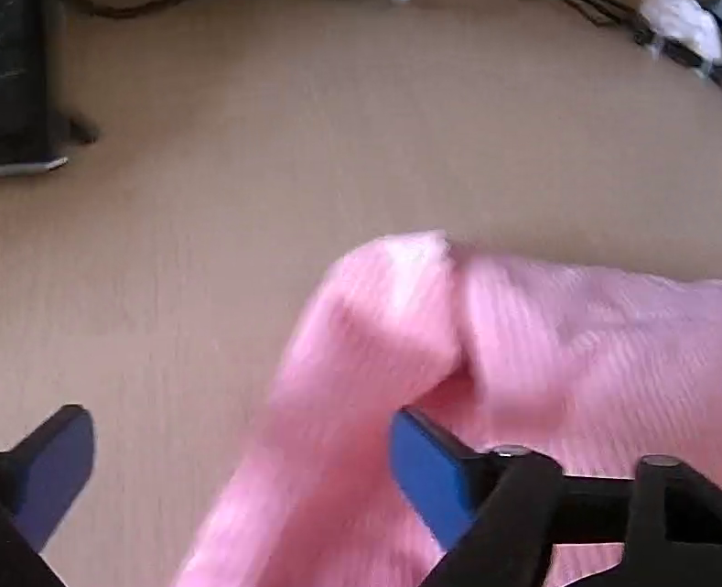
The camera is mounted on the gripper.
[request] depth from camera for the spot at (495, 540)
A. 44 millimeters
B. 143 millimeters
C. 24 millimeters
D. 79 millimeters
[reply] D.
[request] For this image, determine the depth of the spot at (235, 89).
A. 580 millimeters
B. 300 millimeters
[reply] B.
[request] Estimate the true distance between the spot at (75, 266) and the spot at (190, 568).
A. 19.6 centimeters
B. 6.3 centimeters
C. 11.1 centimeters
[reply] C.
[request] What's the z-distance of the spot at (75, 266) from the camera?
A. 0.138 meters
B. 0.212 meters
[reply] B.
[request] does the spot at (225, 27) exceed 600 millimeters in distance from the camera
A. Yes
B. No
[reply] B.
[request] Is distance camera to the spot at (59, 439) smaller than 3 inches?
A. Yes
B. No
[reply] B.
